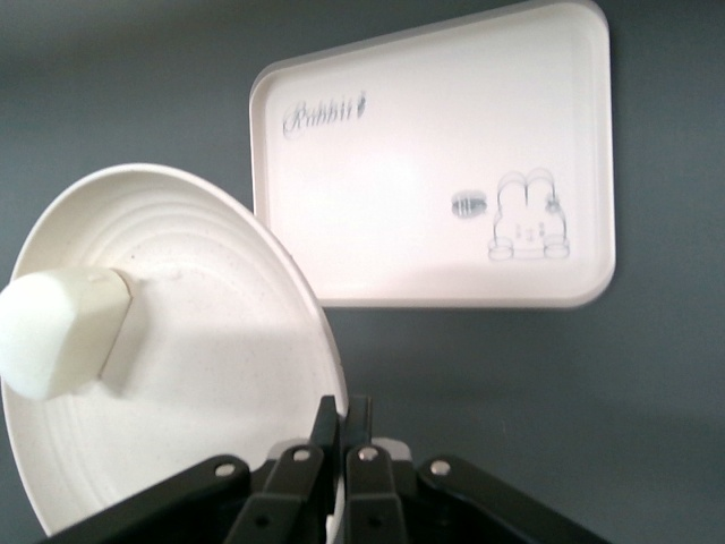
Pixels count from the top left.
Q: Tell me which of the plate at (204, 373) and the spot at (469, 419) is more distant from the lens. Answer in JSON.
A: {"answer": "spot at (469, 419)"}
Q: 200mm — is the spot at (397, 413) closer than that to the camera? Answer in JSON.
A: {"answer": false}
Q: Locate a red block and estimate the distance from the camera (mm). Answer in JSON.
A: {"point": null, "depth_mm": null}
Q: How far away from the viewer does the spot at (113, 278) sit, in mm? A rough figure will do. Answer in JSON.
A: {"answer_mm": 199}
